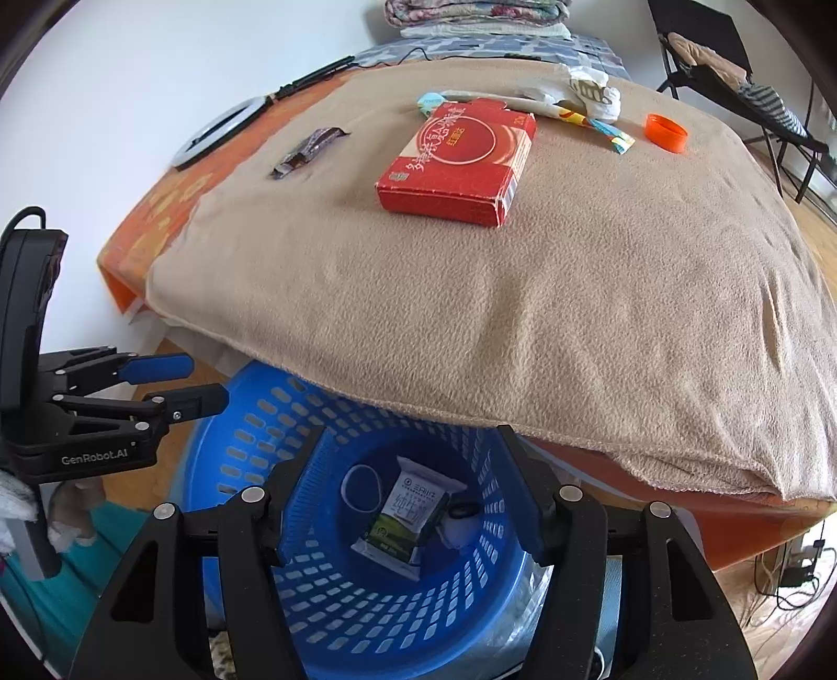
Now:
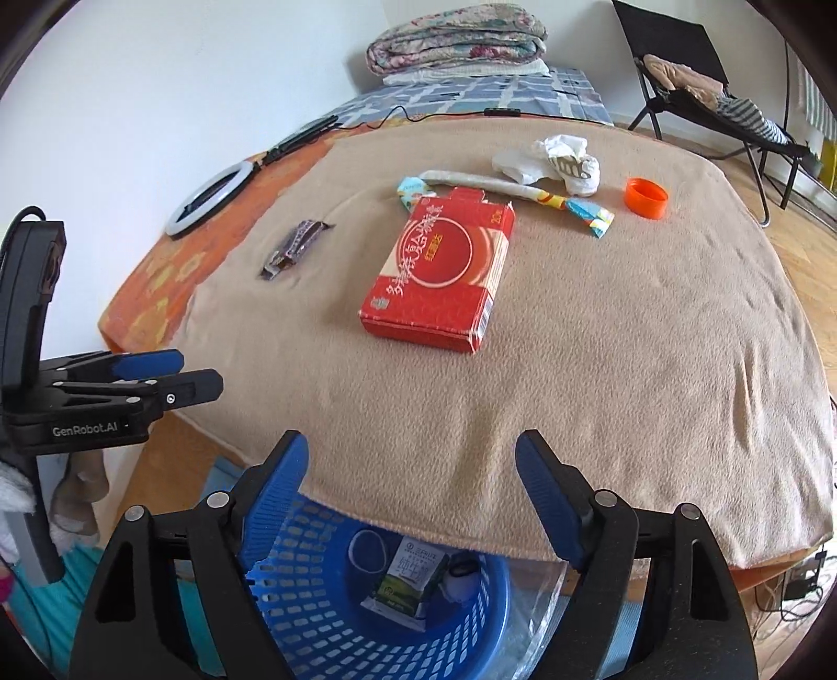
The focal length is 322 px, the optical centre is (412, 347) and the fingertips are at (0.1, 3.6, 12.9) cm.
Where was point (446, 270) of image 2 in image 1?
[469, 152]
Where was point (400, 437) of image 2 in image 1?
[416, 303]
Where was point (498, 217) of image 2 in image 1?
[521, 121]
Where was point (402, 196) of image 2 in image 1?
[421, 108]
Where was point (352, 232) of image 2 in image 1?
[368, 137]
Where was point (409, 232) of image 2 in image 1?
[430, 125]
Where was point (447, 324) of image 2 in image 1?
[471, 191]
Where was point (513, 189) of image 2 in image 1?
[535, 105]
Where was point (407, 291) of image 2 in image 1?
[428, 167]
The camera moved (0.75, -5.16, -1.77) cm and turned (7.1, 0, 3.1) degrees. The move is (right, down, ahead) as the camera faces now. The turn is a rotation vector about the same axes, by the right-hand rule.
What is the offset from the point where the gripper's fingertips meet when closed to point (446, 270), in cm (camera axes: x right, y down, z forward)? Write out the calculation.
Match in image 1: (469, 152)
Lens distortion: too large to triangulate
Estimated depth ≈ 20.5 cm
Right of the camera = (x - centre x) * depth / focal length = (446 - 412) * 20.5 / 322 = 2.2 cm
Down from the camera = (y - centre y) * depth / focal length = (270 - 347) * 20.5 / 322 = -4.9 cm
Offset = (right, down, depth) - fingertips = (2.2, -4.9, 20.5) - (0.1, 3.6, 12.9) = (2.1, -8.5, 7.6) cm
Would closing now pinch that exact spot? no
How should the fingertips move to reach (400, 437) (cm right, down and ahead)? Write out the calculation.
Match in image 1: (416, 303)
Lens distortion: small
Corrected for the turn = (416, 303) rotated by (-7.1, 0, -3.1) degrees = (415, 343)
Parallax in y = 343 - 437 = -94 px
Pixels from centre = 343 - 347 = -4 px
Depth = (focal length * move down - pixels from centre * move ahead) / parallax = (322 * (-5.16) - (-4) * (-1.77)) / (-94) = (-1661.52 - 7.08) / (-94) = -1668.6 / (-94) = 17.8 cm
Right of the camera = (x - centre x) * depth / focal length = (400 - 412) * 17.8 / 322 = -0.7 cm
Down from the camera = (y - centre y) * depth / focal length = (437 - 347) * 17.8 / 322 = 5.0 cm
Offset = (right, down, depth) - fingertips = (-0.7, 5.0, 17.8) - (0.1, 3.6, 12.9) = (-0.8, 1.4, 4.9) cm
Would closing now pinch that exact spot? no
